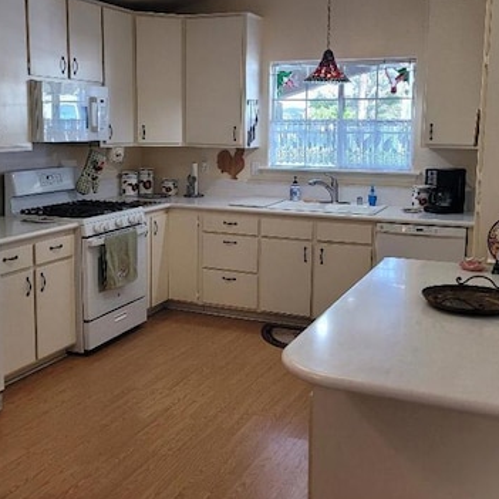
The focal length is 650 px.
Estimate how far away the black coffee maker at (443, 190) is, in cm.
442.6
